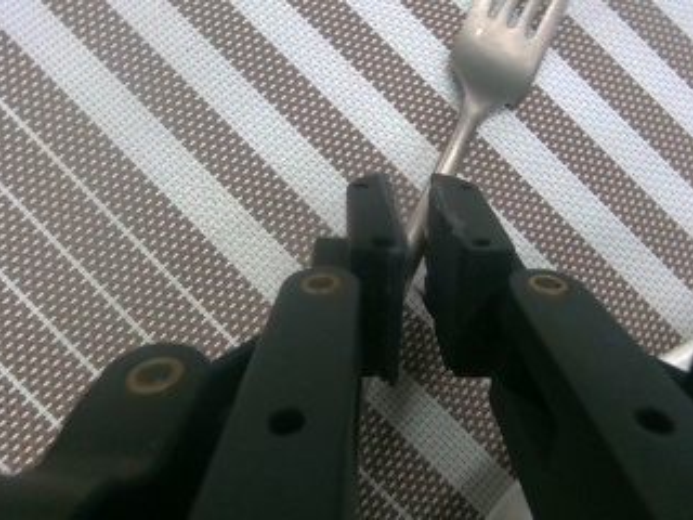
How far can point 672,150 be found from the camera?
0.404ft

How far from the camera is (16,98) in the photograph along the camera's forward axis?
0.380 feet

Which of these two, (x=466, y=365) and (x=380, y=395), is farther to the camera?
(x=380, y=395)

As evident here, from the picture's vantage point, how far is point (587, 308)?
0.230ft

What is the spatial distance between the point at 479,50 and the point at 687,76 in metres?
0.06

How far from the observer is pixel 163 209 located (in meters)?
0.11

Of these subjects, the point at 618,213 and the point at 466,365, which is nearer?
the point at 466,365

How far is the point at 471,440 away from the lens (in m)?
0.11

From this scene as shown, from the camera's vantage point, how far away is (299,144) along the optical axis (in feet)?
0.39

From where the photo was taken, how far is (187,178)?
0.377ft

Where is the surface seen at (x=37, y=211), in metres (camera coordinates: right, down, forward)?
(-0.071, -0.011, 0.112)

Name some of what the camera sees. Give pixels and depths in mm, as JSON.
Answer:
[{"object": "fork", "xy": [492, 55], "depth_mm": 116}]

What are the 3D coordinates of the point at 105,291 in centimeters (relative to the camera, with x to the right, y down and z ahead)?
(-5.5, 0.7, 11.0)

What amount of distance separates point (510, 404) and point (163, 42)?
11.5 cm

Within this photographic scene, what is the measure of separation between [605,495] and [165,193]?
10.5 centimetres

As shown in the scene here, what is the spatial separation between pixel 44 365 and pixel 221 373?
61mm

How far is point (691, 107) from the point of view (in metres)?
0.12
